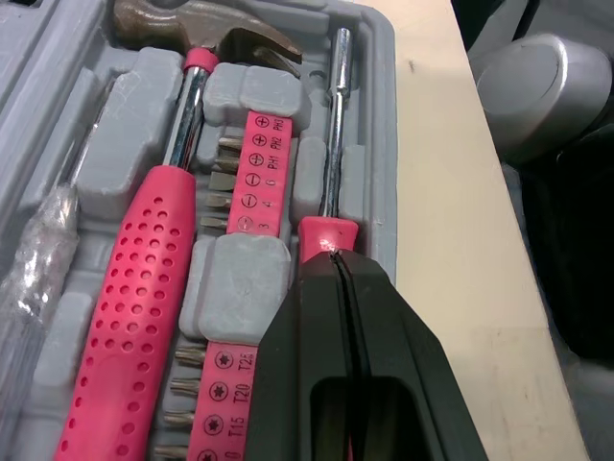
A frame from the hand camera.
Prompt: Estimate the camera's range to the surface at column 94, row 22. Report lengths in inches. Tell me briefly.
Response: Somewhere near 5.3 in.

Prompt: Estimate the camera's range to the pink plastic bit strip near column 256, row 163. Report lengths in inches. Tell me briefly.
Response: Somewhere near 4.6 in.

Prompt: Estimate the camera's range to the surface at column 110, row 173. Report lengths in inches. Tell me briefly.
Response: Somewhere near 4.3 in.

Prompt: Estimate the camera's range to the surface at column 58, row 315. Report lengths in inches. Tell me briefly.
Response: Somewhere near 3.7 in.

